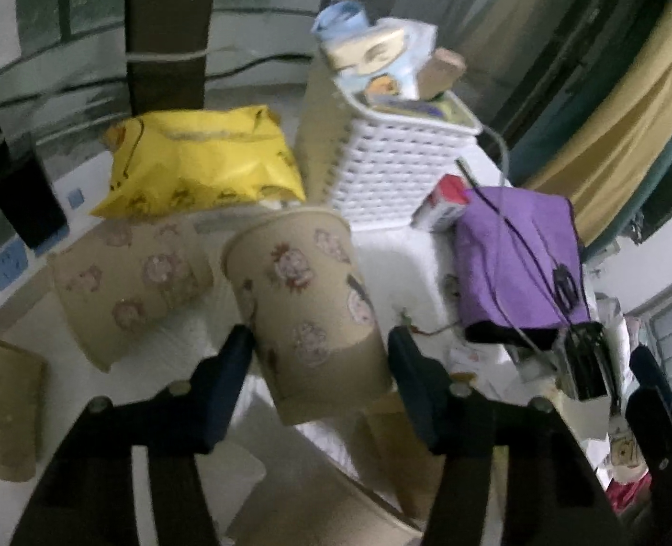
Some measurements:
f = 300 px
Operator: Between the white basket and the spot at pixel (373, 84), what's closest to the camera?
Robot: spot at pixel (373, 84)
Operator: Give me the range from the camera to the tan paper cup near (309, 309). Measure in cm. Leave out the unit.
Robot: 10.6
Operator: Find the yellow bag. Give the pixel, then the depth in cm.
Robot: (199, 161), 14.8 centimeters
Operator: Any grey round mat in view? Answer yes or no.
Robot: no
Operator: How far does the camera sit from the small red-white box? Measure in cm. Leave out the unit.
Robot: 22.1
